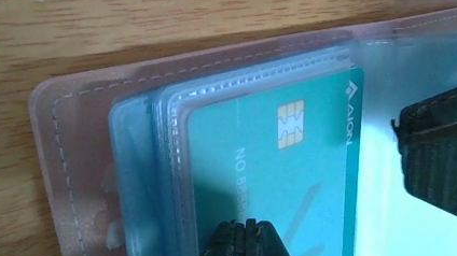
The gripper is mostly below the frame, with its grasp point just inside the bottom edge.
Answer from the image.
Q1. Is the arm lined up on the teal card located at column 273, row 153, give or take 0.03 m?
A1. yes

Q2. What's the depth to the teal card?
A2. approx. 0.099 m

